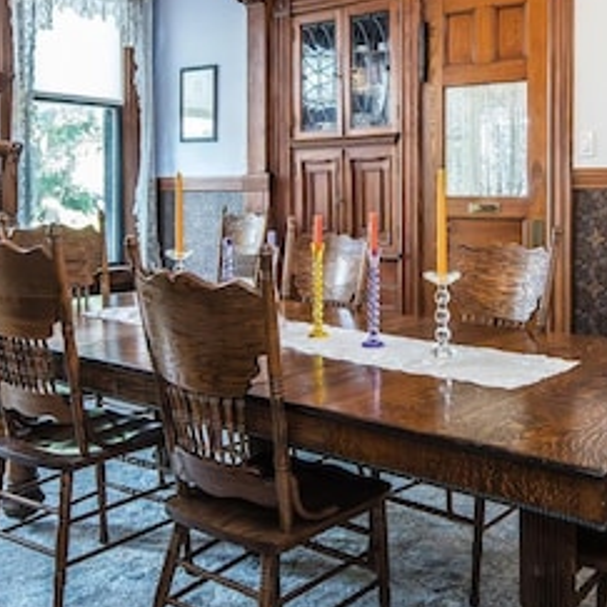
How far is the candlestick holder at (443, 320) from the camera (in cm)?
215.8
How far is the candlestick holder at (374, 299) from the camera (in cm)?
229.5
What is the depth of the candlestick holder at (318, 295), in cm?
241.0
